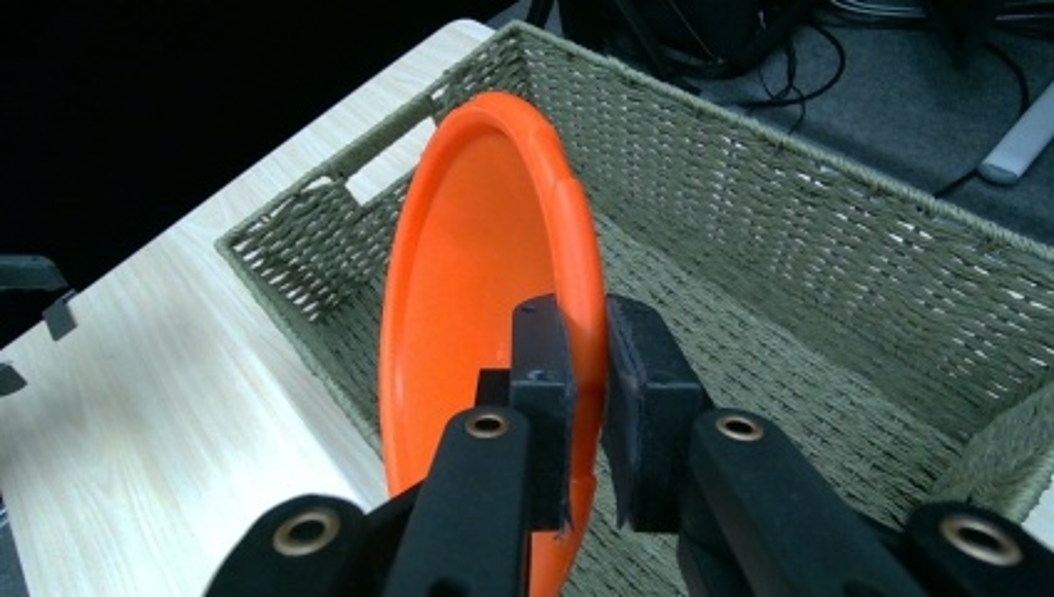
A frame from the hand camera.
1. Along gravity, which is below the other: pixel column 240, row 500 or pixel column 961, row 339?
It's pixel column 240, row 500.
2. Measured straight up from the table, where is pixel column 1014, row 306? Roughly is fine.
Its height is 8 centimeters.
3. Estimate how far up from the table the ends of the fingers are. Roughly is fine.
I'd estimate 24 centimeters.
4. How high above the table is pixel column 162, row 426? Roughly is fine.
Its height is 0 centimeters.
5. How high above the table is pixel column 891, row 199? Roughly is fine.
Its height is 11 centimeters.
